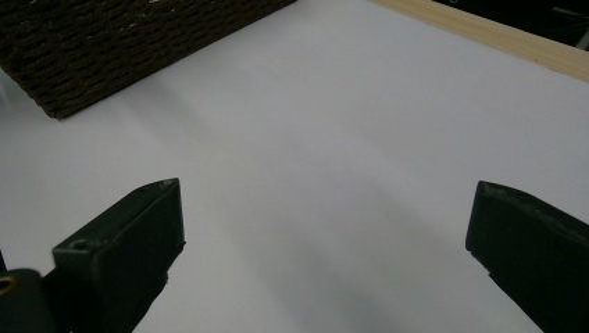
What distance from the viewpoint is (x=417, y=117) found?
29.5 cm

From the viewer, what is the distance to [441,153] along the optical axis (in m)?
0.27

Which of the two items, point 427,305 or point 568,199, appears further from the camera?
point 568,199

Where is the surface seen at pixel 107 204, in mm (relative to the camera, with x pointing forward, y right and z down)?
(262, -162, 34)

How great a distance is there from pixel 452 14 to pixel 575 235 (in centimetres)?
47.7

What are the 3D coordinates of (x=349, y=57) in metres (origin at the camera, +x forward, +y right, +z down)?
(0.362, 0.066, -0.131)

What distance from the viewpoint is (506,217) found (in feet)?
0.24

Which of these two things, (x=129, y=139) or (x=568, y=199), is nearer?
(x=568, y=199)

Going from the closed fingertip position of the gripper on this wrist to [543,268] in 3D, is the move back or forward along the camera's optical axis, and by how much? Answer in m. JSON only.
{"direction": "back", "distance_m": 0.046}

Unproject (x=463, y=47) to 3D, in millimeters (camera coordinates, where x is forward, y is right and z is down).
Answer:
(356, 201, -141)

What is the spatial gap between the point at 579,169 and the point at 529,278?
0.25m

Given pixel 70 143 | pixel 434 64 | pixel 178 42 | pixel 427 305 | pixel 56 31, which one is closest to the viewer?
pixel 427 305

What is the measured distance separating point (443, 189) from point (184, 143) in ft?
0.79

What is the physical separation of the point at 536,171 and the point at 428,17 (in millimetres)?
292

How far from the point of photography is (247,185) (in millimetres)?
262

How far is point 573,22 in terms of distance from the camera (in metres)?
1.29

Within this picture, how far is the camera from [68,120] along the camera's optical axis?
0.33 m

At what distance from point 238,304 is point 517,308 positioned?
0.593 feet

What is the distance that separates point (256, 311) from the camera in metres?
0.20

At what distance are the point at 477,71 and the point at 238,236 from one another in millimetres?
306

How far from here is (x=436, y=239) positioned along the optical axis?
0.727 ft

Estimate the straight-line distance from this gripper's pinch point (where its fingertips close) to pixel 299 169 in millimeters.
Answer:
155

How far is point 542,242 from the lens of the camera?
6.6cm

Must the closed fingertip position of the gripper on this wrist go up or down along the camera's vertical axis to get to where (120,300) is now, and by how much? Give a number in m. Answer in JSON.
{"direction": "down", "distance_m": 0.021}

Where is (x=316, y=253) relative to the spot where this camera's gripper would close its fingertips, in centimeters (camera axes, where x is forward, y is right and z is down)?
(11.0, 0.7, 5.8)

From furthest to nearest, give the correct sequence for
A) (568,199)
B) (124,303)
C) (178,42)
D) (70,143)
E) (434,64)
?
(178,42)
(434,64)
(70,143)
(568,199)
(124,303)

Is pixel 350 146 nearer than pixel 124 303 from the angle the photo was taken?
No
